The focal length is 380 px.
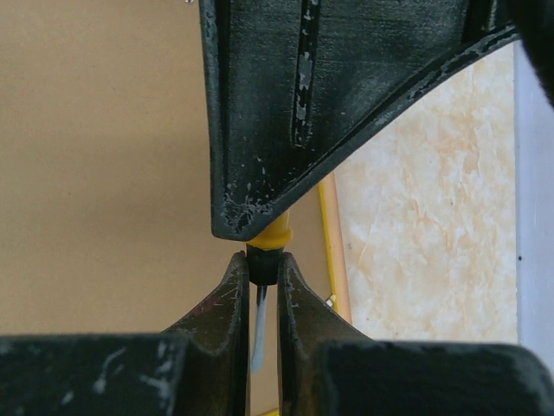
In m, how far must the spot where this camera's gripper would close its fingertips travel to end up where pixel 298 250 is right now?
0.23

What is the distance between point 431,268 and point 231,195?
404 millimetres

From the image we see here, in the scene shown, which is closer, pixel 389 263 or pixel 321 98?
pixel 321 98

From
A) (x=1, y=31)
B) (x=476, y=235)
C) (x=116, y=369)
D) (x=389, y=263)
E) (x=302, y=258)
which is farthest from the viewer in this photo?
(x=476, y=235)

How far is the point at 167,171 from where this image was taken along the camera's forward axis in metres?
0.33

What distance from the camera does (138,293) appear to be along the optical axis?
321 mm

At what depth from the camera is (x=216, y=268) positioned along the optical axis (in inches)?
13.63

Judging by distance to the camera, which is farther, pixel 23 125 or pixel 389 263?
pixel 389 263

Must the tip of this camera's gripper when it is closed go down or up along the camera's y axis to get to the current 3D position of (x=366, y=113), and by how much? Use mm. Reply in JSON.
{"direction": "up", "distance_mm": 45}

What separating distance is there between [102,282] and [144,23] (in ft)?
0.72

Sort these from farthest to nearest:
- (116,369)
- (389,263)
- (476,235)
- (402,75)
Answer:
(476,235) > (389,263) > (402,75) > (116,369)

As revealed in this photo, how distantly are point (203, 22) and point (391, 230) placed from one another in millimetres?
379

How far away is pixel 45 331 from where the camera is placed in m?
0.30

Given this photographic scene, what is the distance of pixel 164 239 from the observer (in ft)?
1.07

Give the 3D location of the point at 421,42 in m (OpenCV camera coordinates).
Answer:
(0.033, -0.038, 0.085)

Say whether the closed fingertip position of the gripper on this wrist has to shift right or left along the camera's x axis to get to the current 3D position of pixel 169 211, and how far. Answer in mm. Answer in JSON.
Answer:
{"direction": "left", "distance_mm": 90}

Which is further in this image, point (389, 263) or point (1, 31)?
point (389, 263)

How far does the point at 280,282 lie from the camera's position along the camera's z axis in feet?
0.36

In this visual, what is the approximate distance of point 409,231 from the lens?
437mm

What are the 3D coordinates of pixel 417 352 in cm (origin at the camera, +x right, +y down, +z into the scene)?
(1.3, 1.3, 3.3)

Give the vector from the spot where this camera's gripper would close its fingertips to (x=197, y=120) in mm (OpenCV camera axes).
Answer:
(-67, -100, 184)

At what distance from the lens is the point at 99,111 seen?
0.30 metres

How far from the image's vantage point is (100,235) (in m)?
0.31

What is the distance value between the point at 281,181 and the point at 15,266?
0.923 feet

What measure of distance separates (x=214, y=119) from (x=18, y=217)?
265mm

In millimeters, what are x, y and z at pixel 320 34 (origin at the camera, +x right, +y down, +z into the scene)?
(10, -40, 87)

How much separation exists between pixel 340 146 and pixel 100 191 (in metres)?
0.27
